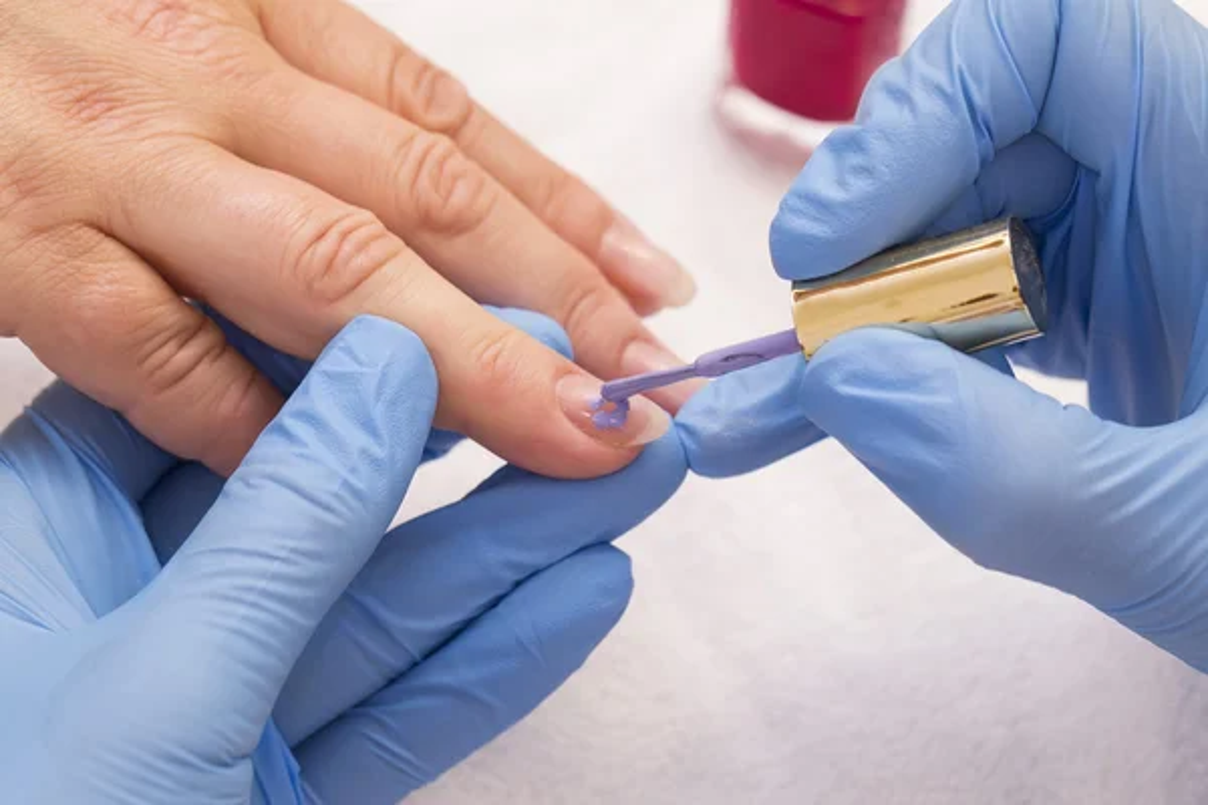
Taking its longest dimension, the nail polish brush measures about 59 millimetres.
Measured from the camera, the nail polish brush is 244 millimetres away.
